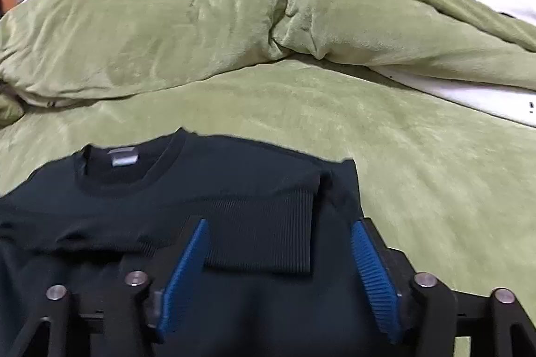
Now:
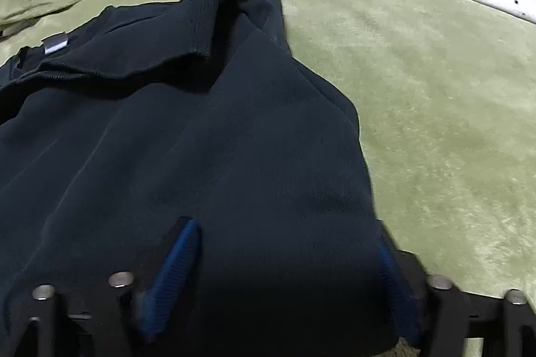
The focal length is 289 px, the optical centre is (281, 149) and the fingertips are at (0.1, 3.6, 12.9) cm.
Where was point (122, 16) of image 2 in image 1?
[196, 147]
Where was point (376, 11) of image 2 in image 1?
[436, 167]
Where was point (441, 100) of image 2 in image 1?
[478, 273]
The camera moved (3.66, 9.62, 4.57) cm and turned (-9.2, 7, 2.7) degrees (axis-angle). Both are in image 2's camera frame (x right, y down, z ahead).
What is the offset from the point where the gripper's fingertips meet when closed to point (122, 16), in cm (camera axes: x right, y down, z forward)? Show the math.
In image 1: (196, 147)
Lens distortion: too large to triangulate
Estimated depth ~ 23.2 cm
Right of the camera ~ -15.7 cm
Down from the camera ~ -13.2 cm
From the fingertips = (right, down, depth) - fingertips = (-15.7, -13.2, 23.2) - (0.1, 3.6, 12.9) = (-15.8, -16.8, 10.3) cm
Would the fingertips close on that exact spot? no
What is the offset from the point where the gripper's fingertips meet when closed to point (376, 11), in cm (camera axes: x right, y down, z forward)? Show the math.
In image 1: (436, 167)
Lens distortion: too large to triangulate
Estimated depth ~ 24.0 cm
Right of the camera ~ 9.0 cm
Down from the camera ~ -13.1 cm
From the fingertips = (right, down, depth) - fingertips = (9.0, -13.1, 24.0) - (0.1, 3.6, 12.9) = (8.9, -16.7, 11.1) cm
Would the fingertips close on that exact spot? no
